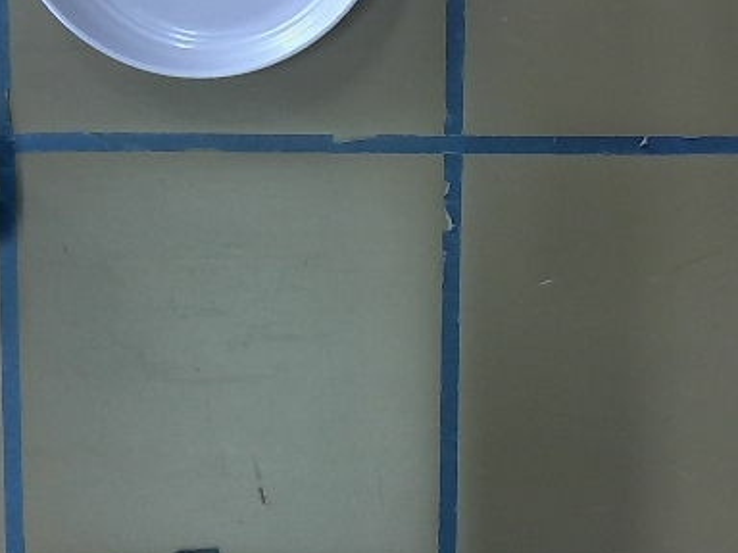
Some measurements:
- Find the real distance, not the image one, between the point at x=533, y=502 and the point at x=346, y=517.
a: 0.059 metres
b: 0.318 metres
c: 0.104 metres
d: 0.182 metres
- c
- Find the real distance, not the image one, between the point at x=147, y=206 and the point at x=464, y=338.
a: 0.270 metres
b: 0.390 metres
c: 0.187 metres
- c
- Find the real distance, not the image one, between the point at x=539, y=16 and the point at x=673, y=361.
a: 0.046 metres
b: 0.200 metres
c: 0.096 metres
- b
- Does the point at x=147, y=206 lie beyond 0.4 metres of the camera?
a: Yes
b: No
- a
